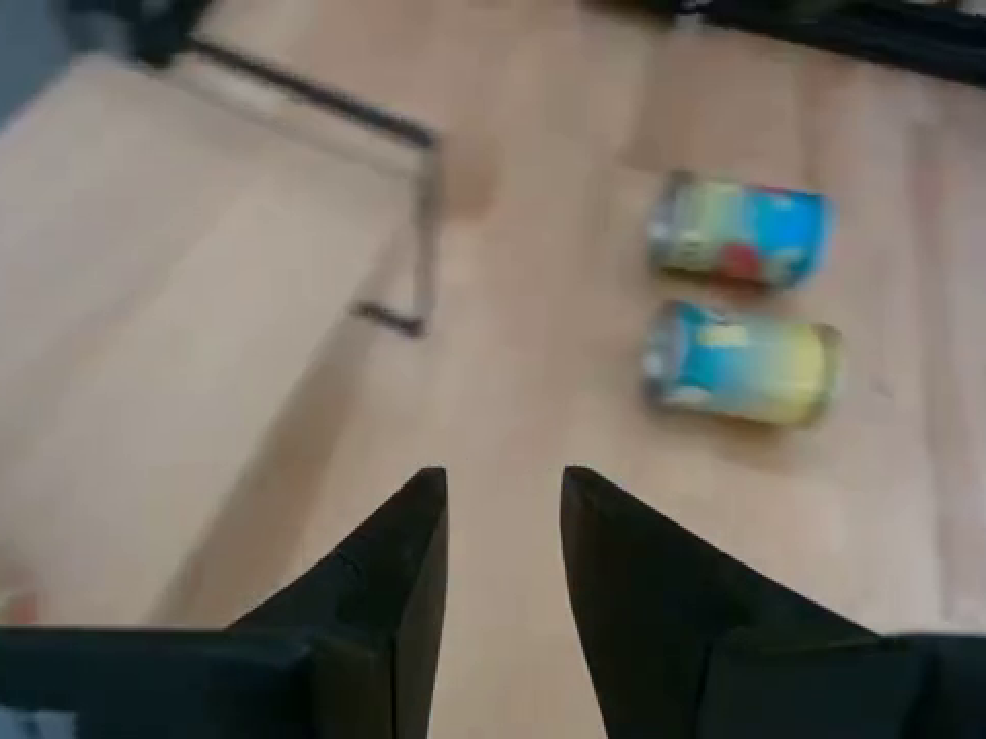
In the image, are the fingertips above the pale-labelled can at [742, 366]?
no

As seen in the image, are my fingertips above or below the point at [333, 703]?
above

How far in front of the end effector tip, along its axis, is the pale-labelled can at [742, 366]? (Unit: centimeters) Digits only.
27.2

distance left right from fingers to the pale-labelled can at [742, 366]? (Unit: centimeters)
16.7 right

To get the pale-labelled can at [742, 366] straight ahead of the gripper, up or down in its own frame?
down

